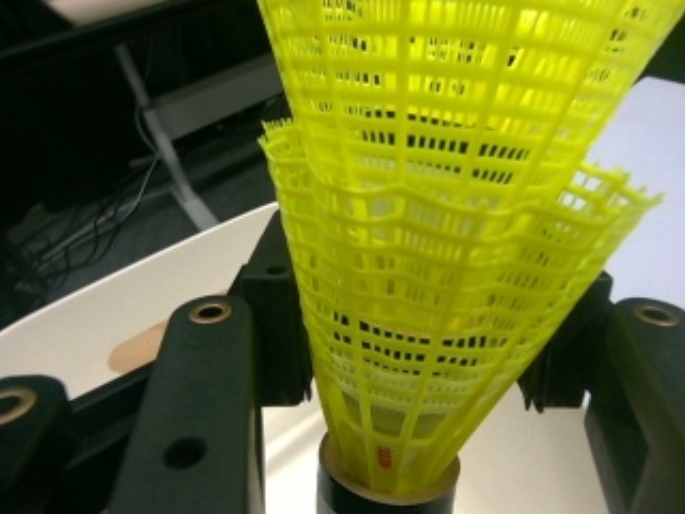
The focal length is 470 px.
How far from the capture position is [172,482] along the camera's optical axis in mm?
50

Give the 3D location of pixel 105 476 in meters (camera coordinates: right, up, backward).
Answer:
(-0.033, -0.031, -0.067)

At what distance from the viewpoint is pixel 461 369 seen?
71 mm

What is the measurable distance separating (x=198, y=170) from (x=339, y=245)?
199.8 centimetres

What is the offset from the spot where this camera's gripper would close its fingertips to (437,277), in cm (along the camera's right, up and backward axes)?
(-0.4, -0.1, 4.9)

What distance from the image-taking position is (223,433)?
0.06m

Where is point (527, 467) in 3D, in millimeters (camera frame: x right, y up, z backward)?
(109, -124, -265)

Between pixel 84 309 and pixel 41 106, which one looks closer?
pixel 84 309

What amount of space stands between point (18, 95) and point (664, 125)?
1.45 meters

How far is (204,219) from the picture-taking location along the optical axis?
5.364ft

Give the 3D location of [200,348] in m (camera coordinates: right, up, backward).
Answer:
(-0.021, -0.014, -0.071)

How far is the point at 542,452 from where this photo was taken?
0.27 metres

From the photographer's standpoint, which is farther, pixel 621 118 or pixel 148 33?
pixel 148 33

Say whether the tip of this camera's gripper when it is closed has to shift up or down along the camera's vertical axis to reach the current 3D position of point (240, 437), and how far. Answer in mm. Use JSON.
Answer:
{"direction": "down", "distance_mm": 19}

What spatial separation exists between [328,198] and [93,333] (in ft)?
0.69

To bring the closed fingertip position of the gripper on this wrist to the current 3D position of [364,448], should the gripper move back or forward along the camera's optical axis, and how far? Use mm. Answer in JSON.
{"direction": "back", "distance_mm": 28}

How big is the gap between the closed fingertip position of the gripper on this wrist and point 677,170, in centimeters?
46.1

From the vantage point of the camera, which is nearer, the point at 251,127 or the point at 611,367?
the point at 611,367

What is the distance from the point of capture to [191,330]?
7.4cm

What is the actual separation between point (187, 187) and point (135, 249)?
27.5 cm

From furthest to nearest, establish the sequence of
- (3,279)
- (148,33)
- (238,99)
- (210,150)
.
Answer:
(210,150) > (238,99) > (3,279) > (148,33)

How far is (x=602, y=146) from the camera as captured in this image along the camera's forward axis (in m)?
0.48

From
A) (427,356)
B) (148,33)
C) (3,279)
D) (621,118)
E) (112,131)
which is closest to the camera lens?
(427,356)

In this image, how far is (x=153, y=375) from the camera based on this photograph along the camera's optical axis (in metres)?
0.07

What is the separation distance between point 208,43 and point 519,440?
1663mm

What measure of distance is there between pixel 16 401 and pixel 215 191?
71.44 inches

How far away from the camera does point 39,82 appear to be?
1284 mm
